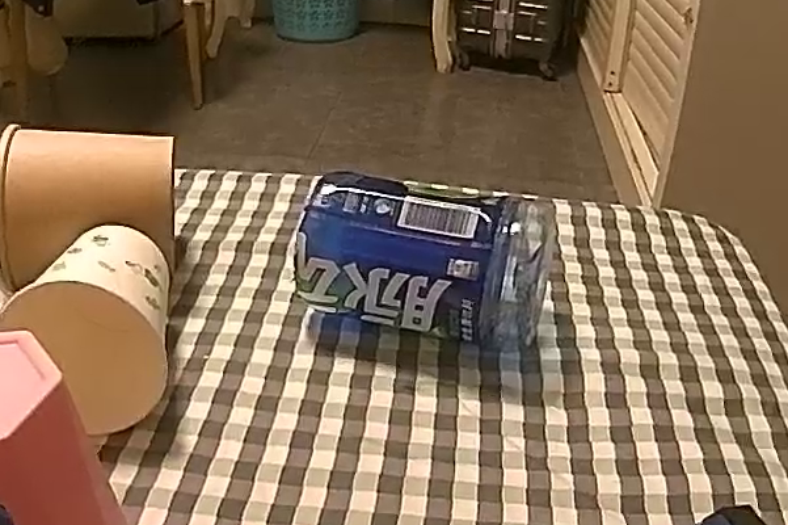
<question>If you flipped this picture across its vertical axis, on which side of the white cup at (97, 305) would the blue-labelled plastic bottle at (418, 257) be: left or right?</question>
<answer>left</answer>
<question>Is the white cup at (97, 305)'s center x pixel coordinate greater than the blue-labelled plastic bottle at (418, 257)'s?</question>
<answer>no</answer>
